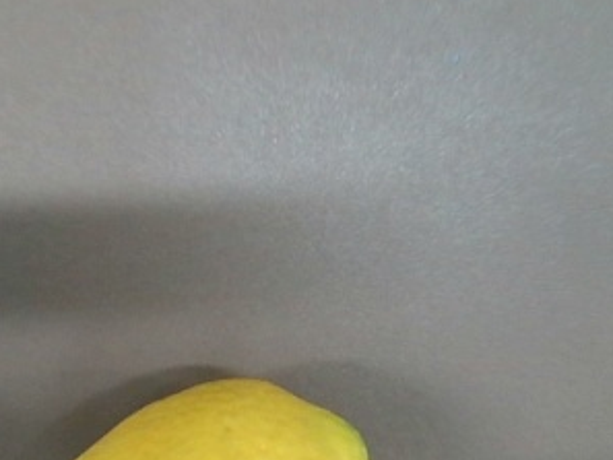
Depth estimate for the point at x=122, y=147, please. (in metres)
About 0.184 m.

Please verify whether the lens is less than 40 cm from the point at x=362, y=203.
Yes.

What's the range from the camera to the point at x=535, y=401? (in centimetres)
About 19.5 cm.

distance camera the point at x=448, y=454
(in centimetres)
About 19.2 cm.

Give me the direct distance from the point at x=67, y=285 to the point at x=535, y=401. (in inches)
About 4.5 in.

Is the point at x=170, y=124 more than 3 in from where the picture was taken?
Yes.

